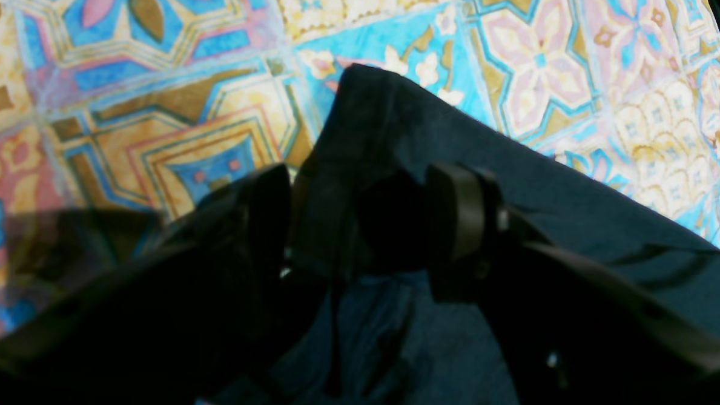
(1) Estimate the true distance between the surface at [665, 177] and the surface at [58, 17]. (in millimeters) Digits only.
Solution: 329
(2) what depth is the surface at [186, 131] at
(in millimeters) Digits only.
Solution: 125
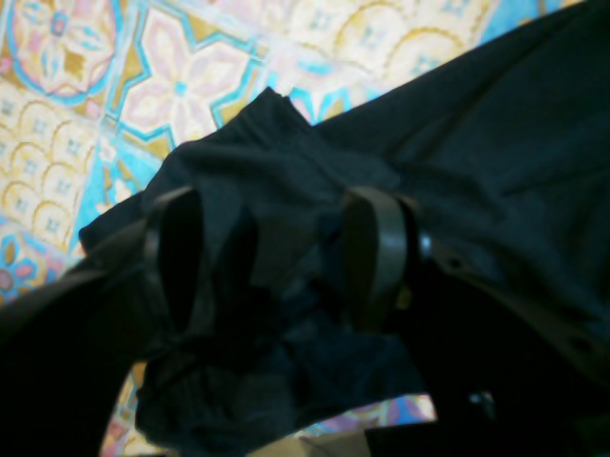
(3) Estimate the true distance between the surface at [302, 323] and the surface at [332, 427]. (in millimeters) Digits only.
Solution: 71
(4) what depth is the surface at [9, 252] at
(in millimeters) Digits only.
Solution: 235
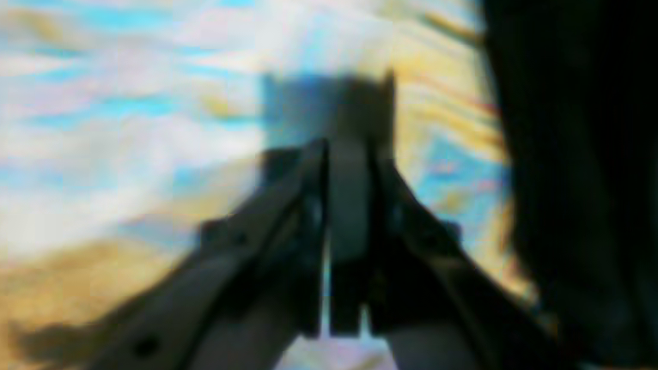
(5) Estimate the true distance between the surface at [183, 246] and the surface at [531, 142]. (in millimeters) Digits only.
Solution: 102
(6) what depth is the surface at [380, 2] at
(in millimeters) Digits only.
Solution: 118
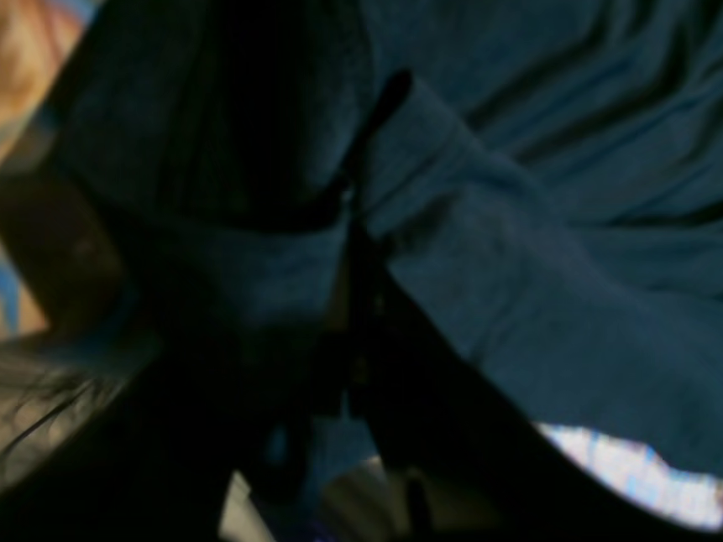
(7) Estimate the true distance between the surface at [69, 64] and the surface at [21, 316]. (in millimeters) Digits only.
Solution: 47
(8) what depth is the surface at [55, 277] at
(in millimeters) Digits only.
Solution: 77
